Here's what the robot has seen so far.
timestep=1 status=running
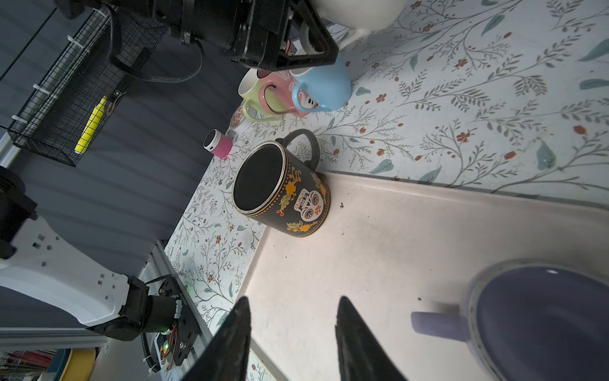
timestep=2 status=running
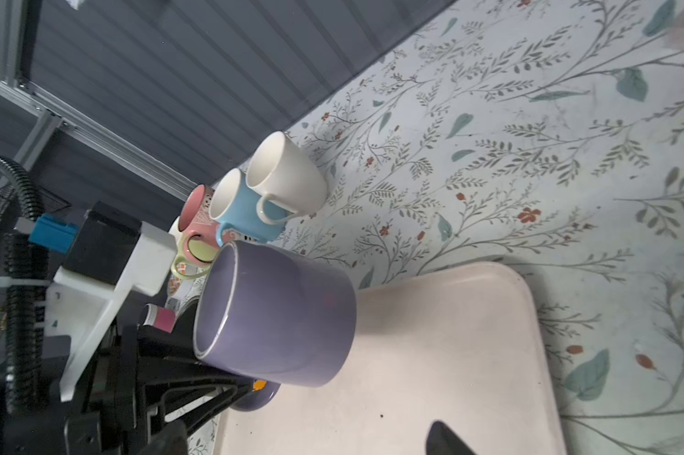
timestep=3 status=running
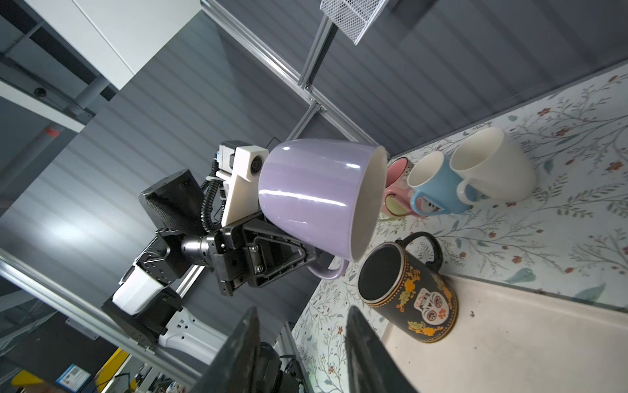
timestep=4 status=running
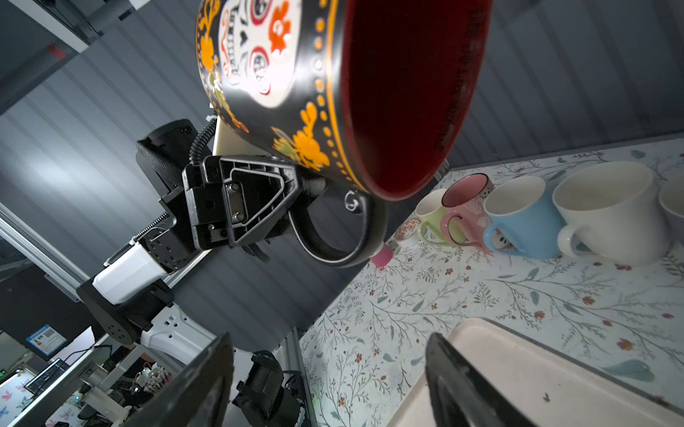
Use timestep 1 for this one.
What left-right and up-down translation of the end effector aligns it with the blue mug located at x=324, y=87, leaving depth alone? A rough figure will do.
To aim the arm at the blue mug located at x=324, y=87, jog it 57 millimeters right and 63 millimeters up.
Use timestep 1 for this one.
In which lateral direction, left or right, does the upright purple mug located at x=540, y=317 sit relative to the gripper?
To reach the upright purple mug located at x=540, y=317, the hand has to go right.
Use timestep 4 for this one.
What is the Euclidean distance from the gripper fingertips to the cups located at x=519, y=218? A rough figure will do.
The straight-line distance between the gripper tips and the cups located at x=519, y=218 is 368 millimeters.
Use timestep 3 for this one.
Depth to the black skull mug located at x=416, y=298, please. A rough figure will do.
From where the picture was taken, the black skull mug located at x=416, y=298 is about 308 millimeters away.
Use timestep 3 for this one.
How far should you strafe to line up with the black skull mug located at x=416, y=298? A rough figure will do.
The left/right displacement of the black skull mug located at x=416, y=298 relative to the tool tip is 162 millimeters right.
